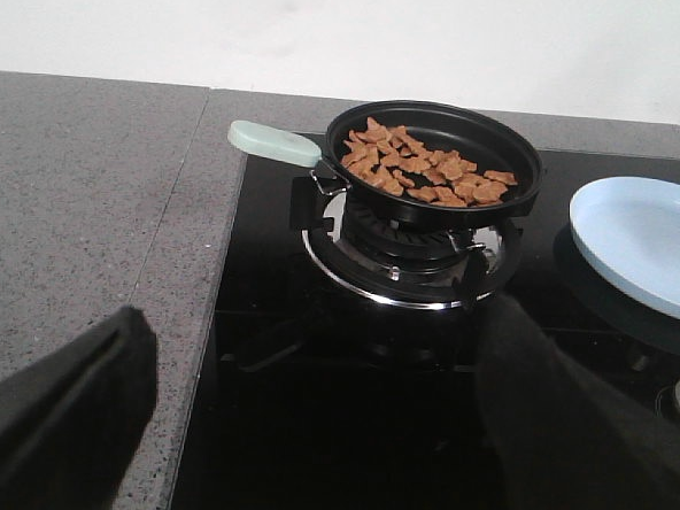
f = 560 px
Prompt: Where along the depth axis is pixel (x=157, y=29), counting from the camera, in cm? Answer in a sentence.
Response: The depth of pixel (x=157, y=29) is 64 cm.

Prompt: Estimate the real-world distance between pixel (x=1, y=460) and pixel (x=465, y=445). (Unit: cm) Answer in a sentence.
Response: In the real scene, pixel (x=1, y=460) and pixel (x=465, y=445) are separated by 31 cm, point to point.

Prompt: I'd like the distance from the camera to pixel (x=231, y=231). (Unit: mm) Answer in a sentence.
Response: Along the camera's viewing axis, pixel (x=231, y=231) is 474 mm out.

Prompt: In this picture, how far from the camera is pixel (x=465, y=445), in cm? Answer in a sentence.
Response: Pixel (x=465, y=445) is at a depth of 34 cm.

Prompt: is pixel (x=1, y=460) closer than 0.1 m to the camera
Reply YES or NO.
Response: YES

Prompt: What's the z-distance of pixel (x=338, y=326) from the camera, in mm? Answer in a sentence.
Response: The distance between the lens and pixel (x=338, y=326) is 401 mm.

